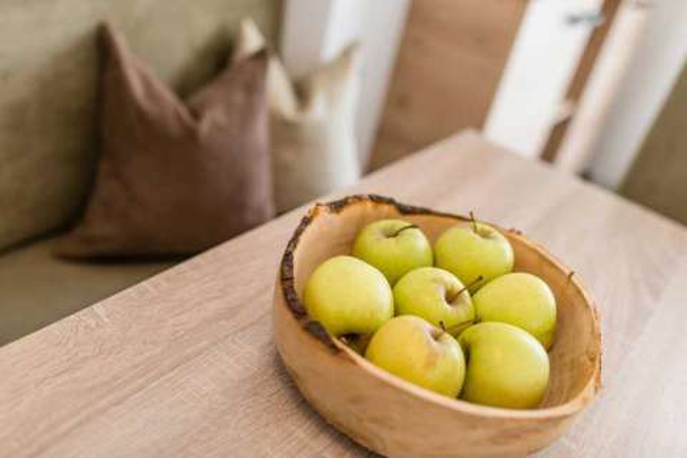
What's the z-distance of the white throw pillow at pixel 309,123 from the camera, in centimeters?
163.2 centimeters
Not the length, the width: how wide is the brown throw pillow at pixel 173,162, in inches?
15.5 inches
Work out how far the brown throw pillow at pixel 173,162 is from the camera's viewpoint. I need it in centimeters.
142.5 centimeters
